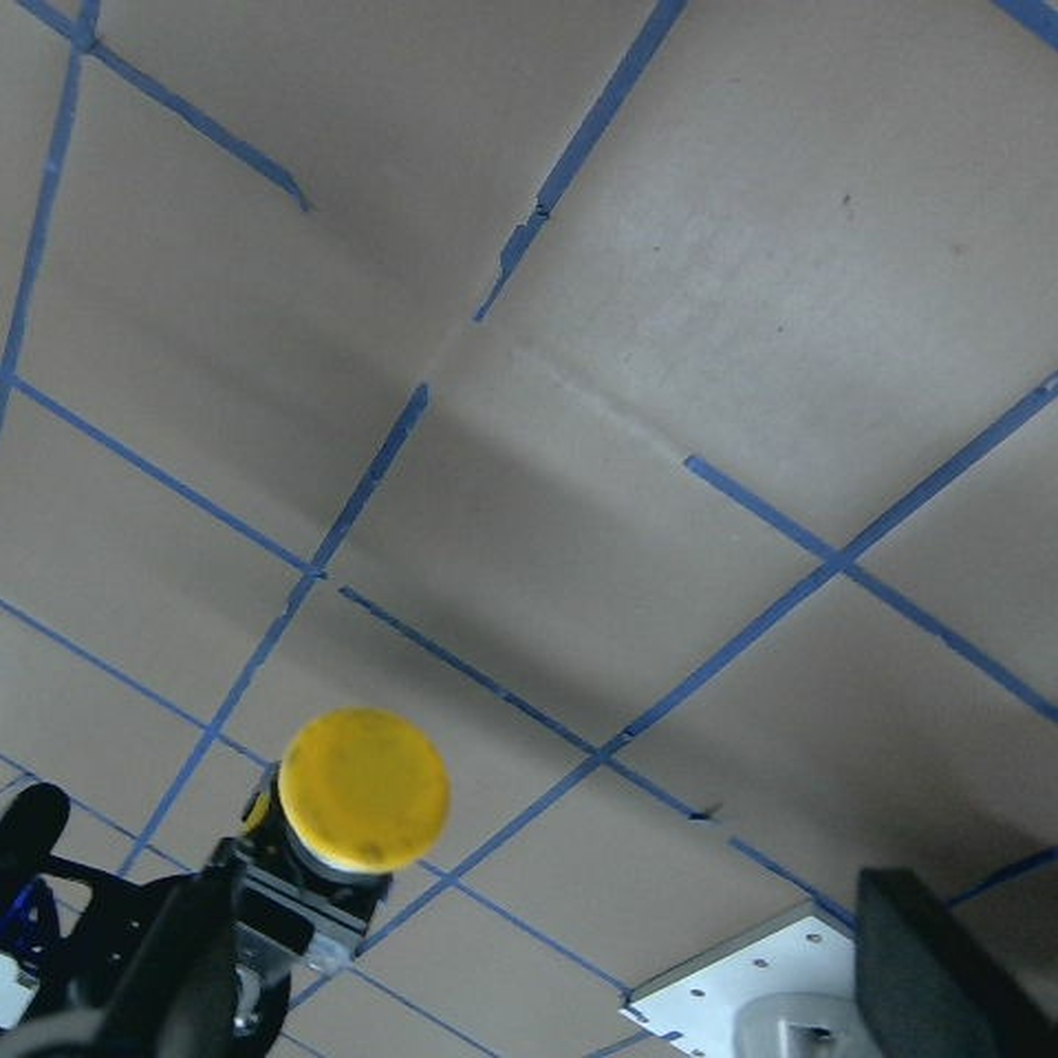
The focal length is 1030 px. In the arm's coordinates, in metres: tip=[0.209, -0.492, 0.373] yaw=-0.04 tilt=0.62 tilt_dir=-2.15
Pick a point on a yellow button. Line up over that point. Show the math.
Yellow button: pixel (382, 821)
Where the gripper would land: (785, 169)
Error right in the image ≈ -0.108 m
Error up in the image ≈ -0.210 m
Image right, in the arm's axes = (cos(yaw), sin(yaw)) = (cos(-0.04), sin(-0.04)) = (0.999, -0.040)
Image up, in the arm's axes = (-sin(yaw), cos(yaw)) = (0.040, 0.999)
Move = error right × image right + error up × image up = -0.108 × (0.999, -0.040) + (-0.210) × (0.040, 0.999) = (-0.116, -0.205) m
Goal = tip + move = (0.209, -0.492) + (-0.116, -0.205) = (0.093, -0.697) m
Length of the move = √((-0.116)² + (-0.205)²) = 0.236 m
Lined up already (within 0.02 m)? 0.236 ≥ 0.02, so no
